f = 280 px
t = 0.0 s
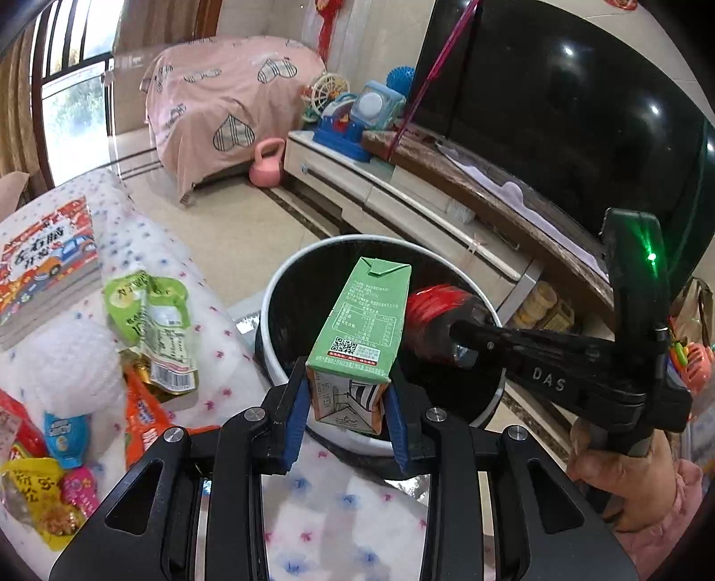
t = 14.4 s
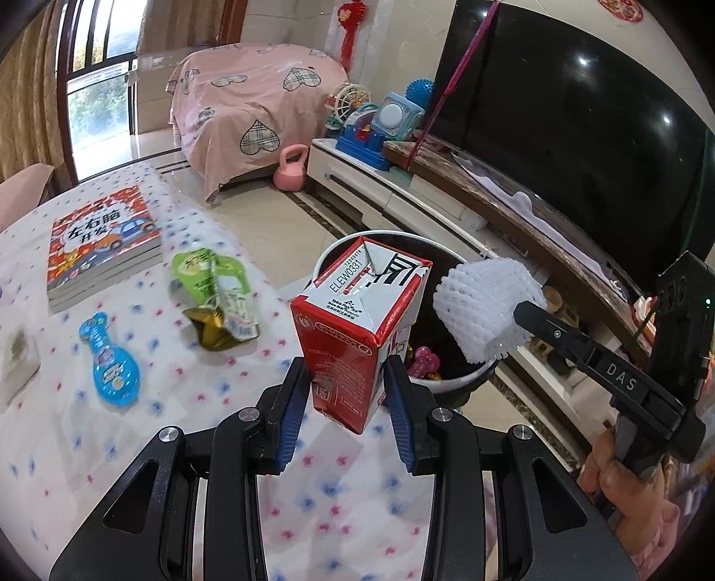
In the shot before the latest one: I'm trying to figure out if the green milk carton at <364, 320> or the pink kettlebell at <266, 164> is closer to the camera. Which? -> green milk carton
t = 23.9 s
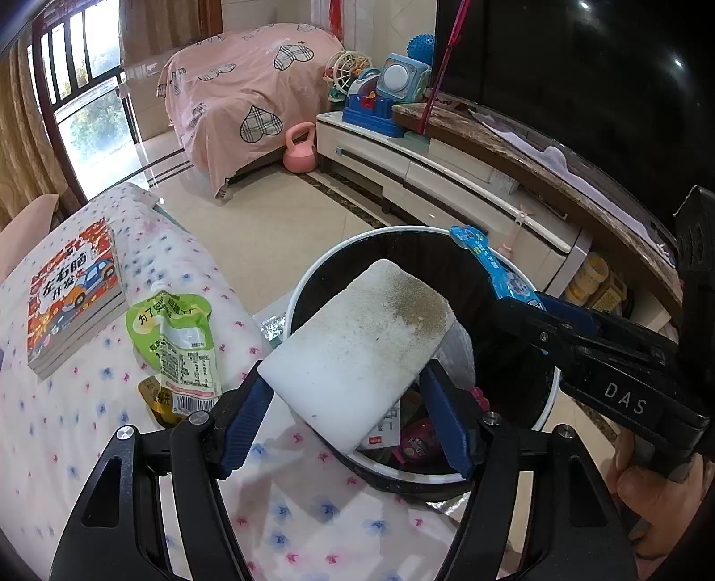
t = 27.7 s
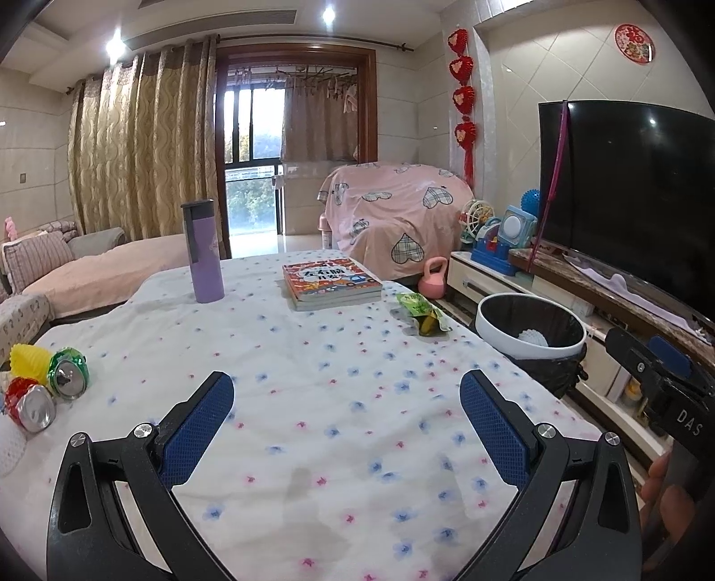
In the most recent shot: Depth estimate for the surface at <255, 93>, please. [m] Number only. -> 2.878
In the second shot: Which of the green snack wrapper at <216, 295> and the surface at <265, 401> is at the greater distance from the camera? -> green snack wrapper at <216, 295>
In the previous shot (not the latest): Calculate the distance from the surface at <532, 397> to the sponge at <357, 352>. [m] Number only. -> 0.153
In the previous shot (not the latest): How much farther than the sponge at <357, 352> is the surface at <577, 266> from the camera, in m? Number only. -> 0.440
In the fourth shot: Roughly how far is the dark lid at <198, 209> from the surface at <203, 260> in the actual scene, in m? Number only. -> 0.094
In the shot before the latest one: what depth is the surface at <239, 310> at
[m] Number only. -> 0.224
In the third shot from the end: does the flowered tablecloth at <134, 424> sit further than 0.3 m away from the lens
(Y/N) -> N
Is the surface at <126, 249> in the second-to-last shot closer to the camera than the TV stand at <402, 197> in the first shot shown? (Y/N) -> Y
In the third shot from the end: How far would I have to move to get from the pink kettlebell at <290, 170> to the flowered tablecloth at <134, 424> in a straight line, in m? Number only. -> 1.403
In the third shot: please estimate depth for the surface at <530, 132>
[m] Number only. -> 0.602
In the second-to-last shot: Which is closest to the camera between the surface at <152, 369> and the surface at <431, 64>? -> surface at <152, 369>
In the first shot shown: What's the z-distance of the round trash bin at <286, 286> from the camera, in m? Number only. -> 0.221
